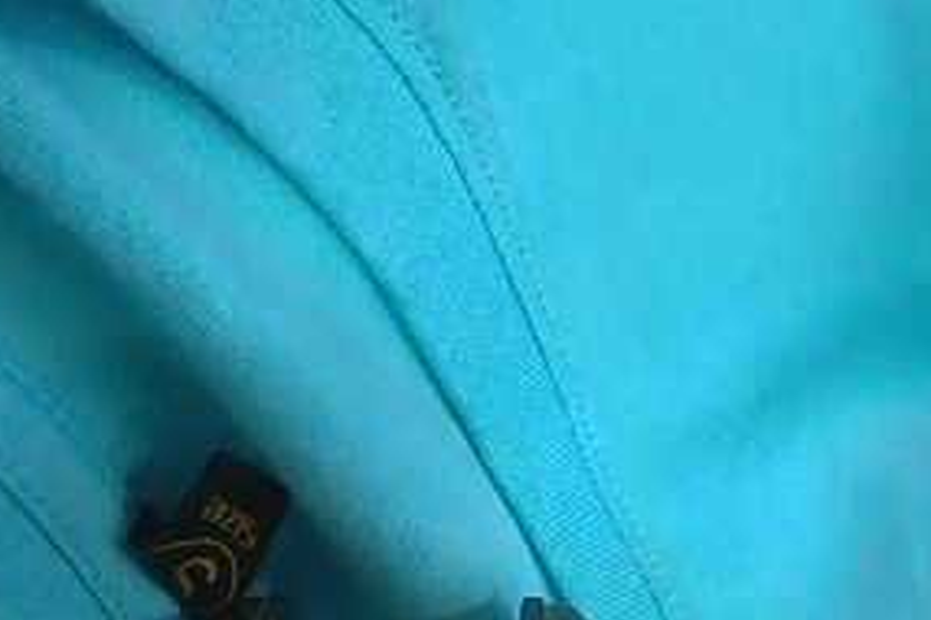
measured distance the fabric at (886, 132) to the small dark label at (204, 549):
12.8 centimeters.
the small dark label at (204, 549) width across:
1.1 centimeters.
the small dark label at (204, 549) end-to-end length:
1.5 centimeters.
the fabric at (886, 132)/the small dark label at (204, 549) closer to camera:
The small dark label.
